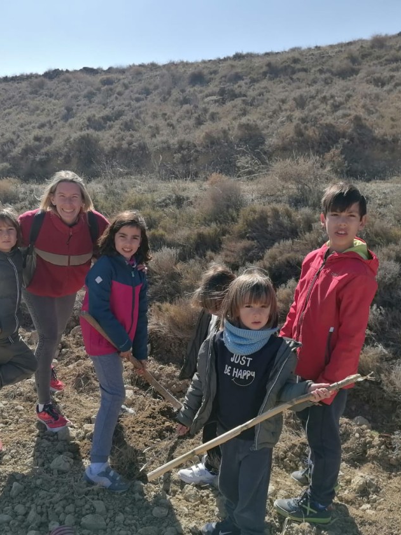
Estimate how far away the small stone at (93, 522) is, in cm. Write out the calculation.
Opposite edges: (80, 523), (106, 523)
True size ≈ 16.1 cm
Size in pixels = 106 − 80 = 26 px
Focal length ≈ 480 px
Depth = focal length × true size ÷ size in pixels = 480 × 16.1 ÷ 26 = 297.2 cm
